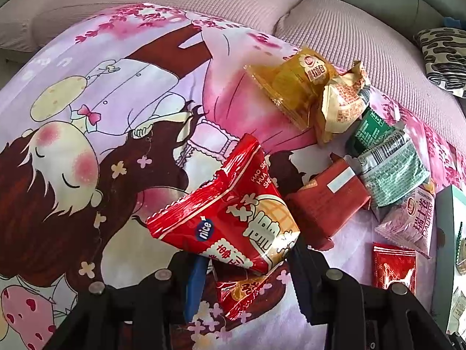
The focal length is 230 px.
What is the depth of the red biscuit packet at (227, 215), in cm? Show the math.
True size ≈ 4.7 cm
Edge pixels: (201, 184), (273, 268)
Size in pixels = √((273 − 201)² + (268 − 184)²) = 111 px
Distance = focal length × true size / size in pixels = 230 × 4.7 / 111 = 9.7 cm
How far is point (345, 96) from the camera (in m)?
0.17
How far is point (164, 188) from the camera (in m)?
0.15
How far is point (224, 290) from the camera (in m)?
0.10
